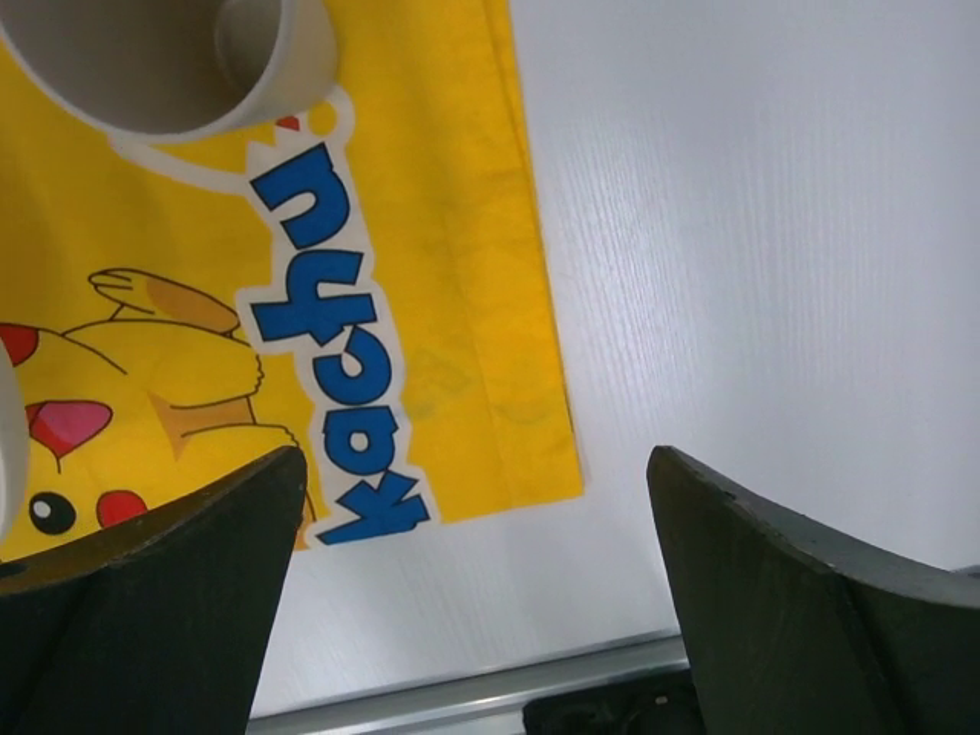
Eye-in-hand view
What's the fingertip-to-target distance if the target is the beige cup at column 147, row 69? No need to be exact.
Around 0.20 meters, I'd say.
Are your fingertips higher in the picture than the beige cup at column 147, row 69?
No.
